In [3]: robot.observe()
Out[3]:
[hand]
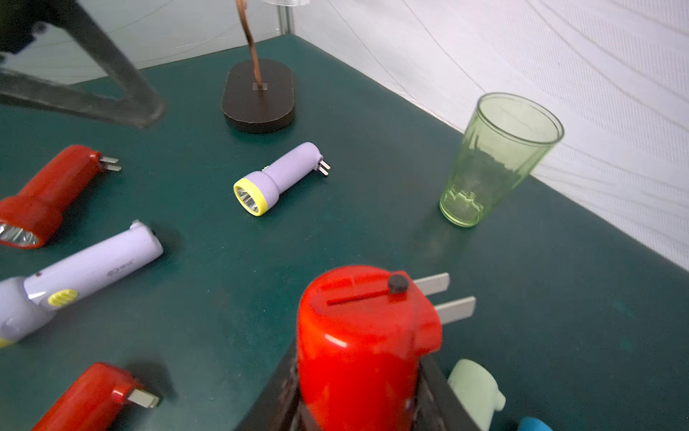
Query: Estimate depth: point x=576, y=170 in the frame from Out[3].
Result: Roughly 15.2 inches from the viewpoint.
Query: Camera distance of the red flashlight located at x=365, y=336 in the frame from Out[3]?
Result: About 2.5 inches.
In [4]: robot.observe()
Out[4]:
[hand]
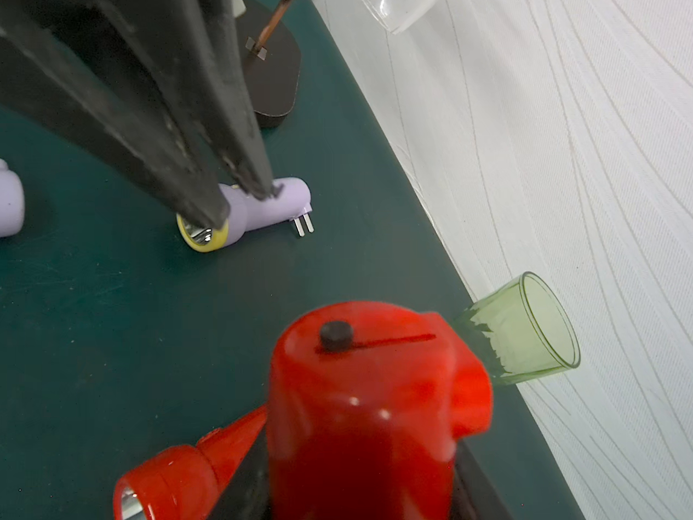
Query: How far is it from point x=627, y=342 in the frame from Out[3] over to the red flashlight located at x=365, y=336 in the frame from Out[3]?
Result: Looks like 15.2 inches.
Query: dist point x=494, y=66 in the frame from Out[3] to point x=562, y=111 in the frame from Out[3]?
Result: About 4.8 inches.
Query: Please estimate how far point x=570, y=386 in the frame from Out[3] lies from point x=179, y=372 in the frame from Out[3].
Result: Estimated: 14.4 inches.
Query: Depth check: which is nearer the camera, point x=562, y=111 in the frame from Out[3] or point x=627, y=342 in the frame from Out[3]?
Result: Point x=627, y=342 in the frame from Out[3] is nearer.
